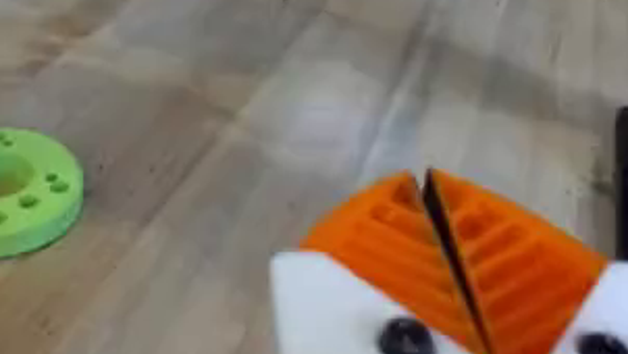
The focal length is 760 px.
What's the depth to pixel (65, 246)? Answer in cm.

Approx. 38.1 cm

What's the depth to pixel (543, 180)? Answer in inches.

Approx. 19.7 in

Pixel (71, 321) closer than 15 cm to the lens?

No

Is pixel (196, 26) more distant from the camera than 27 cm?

Yes

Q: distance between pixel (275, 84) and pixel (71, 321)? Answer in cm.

Approx. 24.9 cm

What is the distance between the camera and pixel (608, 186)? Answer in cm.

Approx. 51.0 cm

